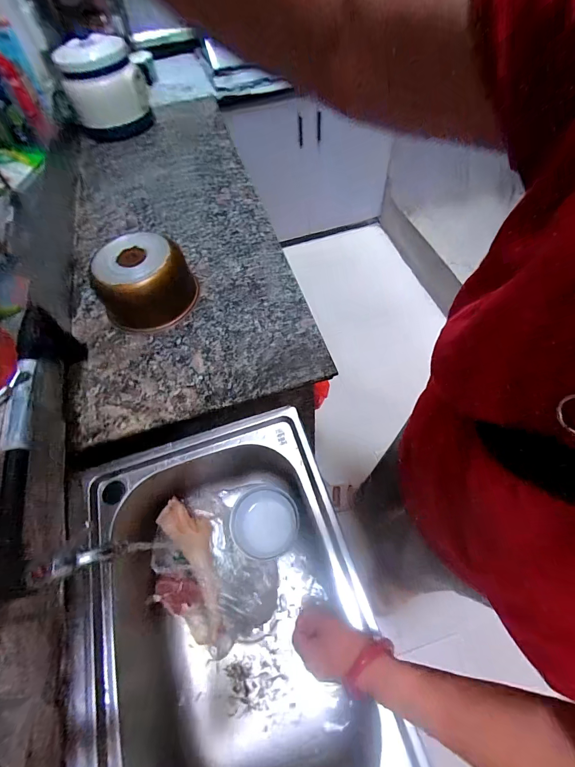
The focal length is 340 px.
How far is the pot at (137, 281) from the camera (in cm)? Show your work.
Edge pixels: (118, 236), (167, 328)
Physical span: about 20.9 cm
Span in pixels = sqrt((167 - 118)^2 + (328 - 236)^2) = 104 px
Depth = focal length * physical span / span in pixels = 340 * 20.9 / 104 = 68.3 cm
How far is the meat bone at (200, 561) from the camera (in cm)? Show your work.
Edge pixels: (171, 498), (216, 643)
Physical span: about 27.4 cm
Span in pixels = sqrt((216 - 171)^2 + (643 - 498)^2) = 152 px
Depth = focal length * physical span / span in pixels = 340 * 27.4 / 152 = 61.3 cm
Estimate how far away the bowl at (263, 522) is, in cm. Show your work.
Edge pixels: (263, 484), (263, 559)
Physical span: about 14.3 cm
Span in pixels = 559 - 484 = 75 px
Depth = focal length * physical span / span in pixels = 340 * 14.3 / 75 = 64.8 cm
